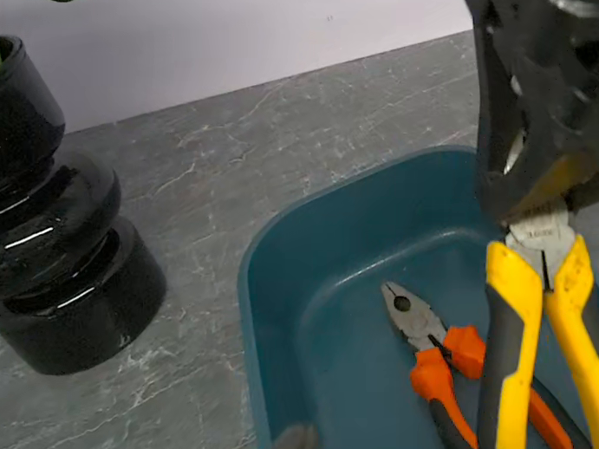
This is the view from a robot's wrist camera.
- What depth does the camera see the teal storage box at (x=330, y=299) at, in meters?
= 0.398
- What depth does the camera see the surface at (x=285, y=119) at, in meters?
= 0.589
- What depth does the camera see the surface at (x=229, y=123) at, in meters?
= 0.619
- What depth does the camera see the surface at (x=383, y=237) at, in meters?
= 0.394
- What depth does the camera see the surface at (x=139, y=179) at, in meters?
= 0.591
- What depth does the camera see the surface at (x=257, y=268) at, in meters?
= 0.364
